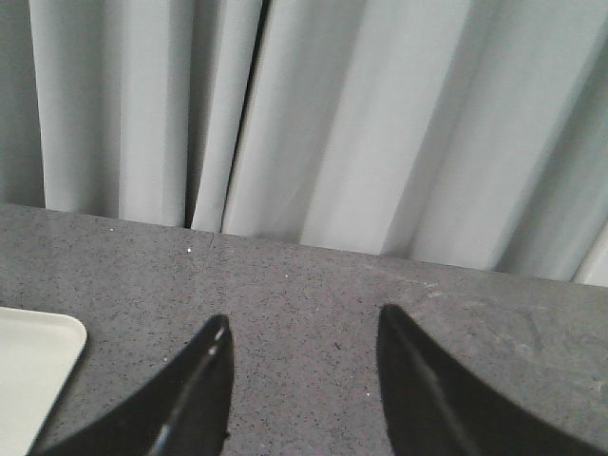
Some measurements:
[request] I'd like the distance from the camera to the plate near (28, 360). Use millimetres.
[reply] 429 mm.
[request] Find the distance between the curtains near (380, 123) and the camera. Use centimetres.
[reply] 60.2 cm.
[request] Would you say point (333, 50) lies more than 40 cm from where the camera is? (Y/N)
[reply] Y.
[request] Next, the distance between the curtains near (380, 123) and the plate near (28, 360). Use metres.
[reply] 0.463 m.
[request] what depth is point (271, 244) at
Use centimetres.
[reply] 66.0 cm.
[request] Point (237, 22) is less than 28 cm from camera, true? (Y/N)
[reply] N.
